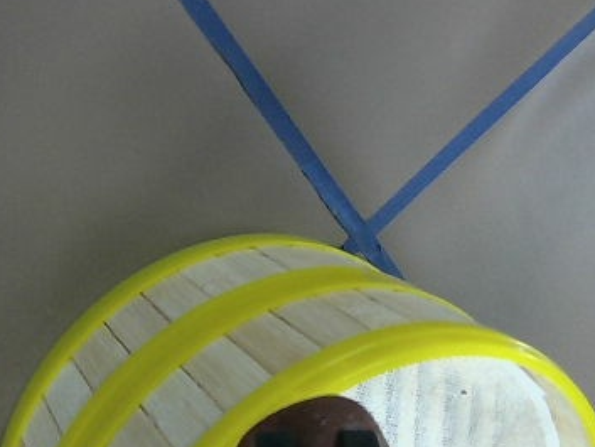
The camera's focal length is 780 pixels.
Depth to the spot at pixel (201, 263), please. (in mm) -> About 319 mm
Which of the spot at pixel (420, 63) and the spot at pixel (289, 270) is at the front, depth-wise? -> The spot at pixel (289, 270)
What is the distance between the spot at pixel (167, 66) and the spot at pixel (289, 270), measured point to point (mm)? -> About 94 mm
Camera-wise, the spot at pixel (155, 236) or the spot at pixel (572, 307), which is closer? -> The spot at pixel (155, 236)
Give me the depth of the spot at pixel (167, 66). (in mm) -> About 307 mm
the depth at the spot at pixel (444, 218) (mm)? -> About 399 mm
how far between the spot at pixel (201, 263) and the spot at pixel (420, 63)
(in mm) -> About 142 mm
